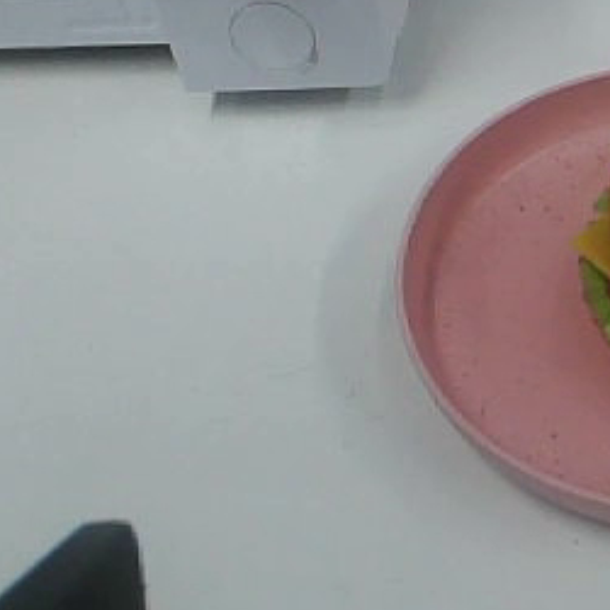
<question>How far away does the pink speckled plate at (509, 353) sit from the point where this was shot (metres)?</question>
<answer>About 0.440 m</answer>
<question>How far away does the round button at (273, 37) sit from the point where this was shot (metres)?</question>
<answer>About 0.500 m</answer>
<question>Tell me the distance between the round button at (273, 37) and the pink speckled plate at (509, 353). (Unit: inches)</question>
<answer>About 6.6 in</answer>
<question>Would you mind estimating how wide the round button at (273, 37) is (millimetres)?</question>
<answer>About 35 mm</answer>
